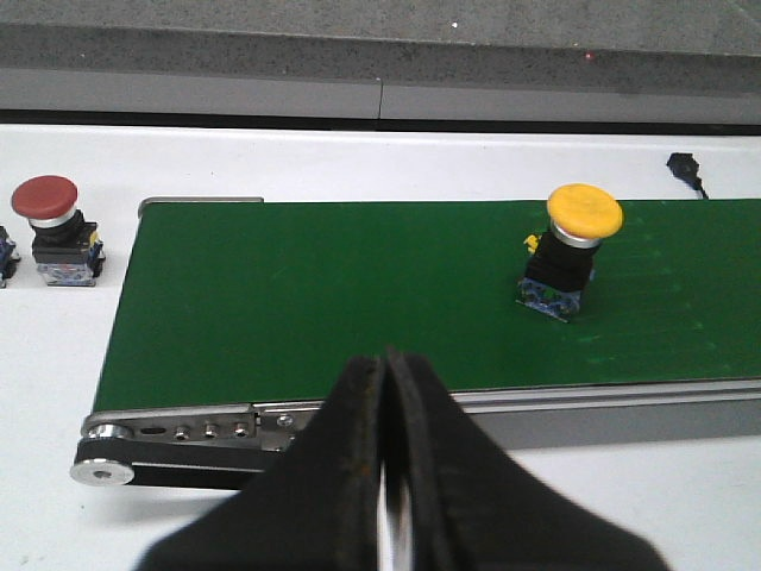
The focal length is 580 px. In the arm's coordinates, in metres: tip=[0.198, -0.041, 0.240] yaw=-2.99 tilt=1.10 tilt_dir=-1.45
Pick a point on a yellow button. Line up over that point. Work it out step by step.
Yellow button: pixel (583, 208)
Spot straight below the gripper: below the picture
Offset right in the picture ~ 0.116 m
Offset up in the picture ~ 0.176 m
Picture right, in the arm's axes = (cos(yaw), sin(yaw)) = (cos(-2.99), sin(-2.99)) = (-0.989, -0.151)
Picture up, in the arm's axes = (-sin(yaw), cos(yaw)) = (0.151, -0.989)
Move = offset right * picture right + offset up * picture up = 0.116 * (-0.989, -0.151) + 0.176 * (0.151, -0.989) = (-0.088, -0.192) m
New position = tip + move = (0.198, -0.041) + (-0.088, -0.192) = (0.110, -0.233) m
Distance to move = sqrt((-0.088)**2 + (-0.192)**2) = 0.211 m
Lined up to begin with (within 0.02 m)? 0.211 >= 0.02, so no
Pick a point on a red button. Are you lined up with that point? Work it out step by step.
Red button: pixel (43, 196)
Spot straight below the gripper: below the picture
Offset right in the picture ~ -0.198 m
Offset up in the picture ~ 0.226 m
Picture right, in the arm's axes = (cos(yaw), sin(yaw)) = (cos(-2.99), sin(-2.99)) = (-0.989, -0.151)
Picture up, in the arm's axes = (-sin(yaw), cos(yaw)) = (0.151, -0.989)
Move = offset right * picture right + offset up * picture up = -0.198 * (-0.989, -0.151) + 0.226 * (0.151, -0.989) = (0.230, -0.194) m
New position = tip + move = (0.198, -0.041) + (0.230, -0.194) = (0.428, -0.235) m
Distance to move = sqrt(0.230**2 + (-0.194)**2) = 0.301 m
Lined up (within 0.02 m)? 0.301 >= 0.02, so no
